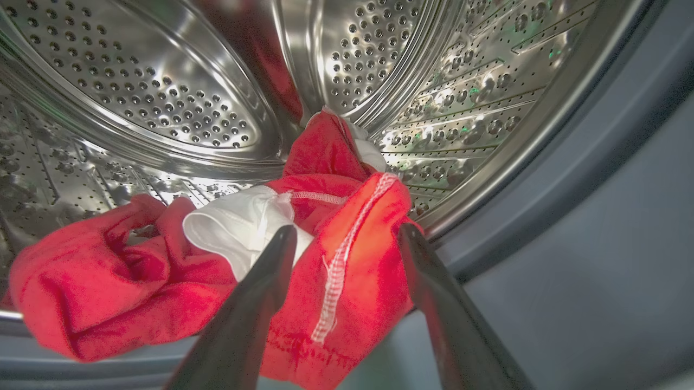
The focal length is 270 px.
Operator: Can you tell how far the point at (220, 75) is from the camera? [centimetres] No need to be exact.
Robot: About 31 cm.
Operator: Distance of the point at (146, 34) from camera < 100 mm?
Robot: No.
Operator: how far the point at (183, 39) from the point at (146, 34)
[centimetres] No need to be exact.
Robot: About 3 cm.
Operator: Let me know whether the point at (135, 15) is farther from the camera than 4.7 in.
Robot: Yes.
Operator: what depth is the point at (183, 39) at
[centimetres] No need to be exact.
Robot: About 28 cm.
